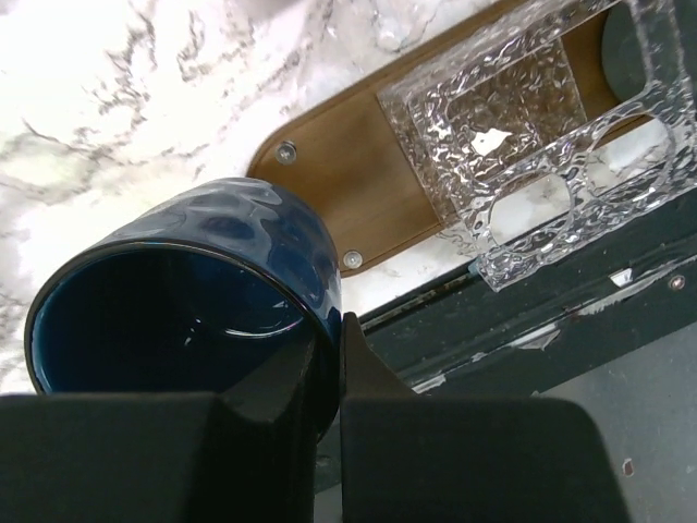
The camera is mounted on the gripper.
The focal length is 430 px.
Q1. Estimate how far the blue cup @ x=217, y=252 lies from the spot at x=122, y=281 in the physical scene. Tell me briefly.
A1. Around 3 inches.

Q2. Say whether the blue cup @ x=217, y=252 sits closer to the lens than the tray @ x=349, y=185 does. (Y/N)
A2. Y

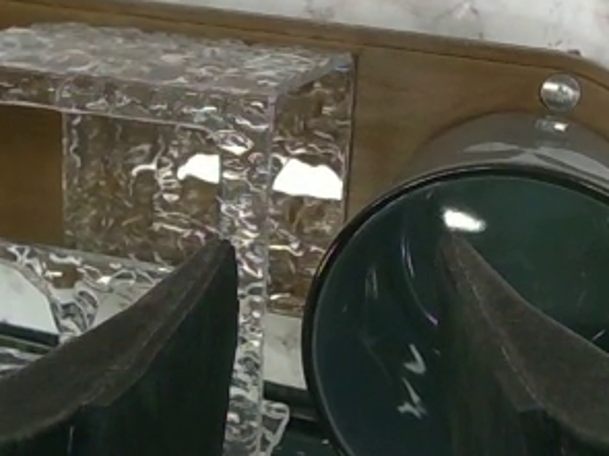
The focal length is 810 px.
Q3. Estimate how far the spot at x=186, y=413 lies from the dark cup @ x=568, y=271 in the physical scene. Tell me briefly.
A3. Around 6 inches.

Q4. Say whether the spot at x=17, y=73 sits closer to the lens than the spot at x=508, y=376 does. (Y/N)
A4. N

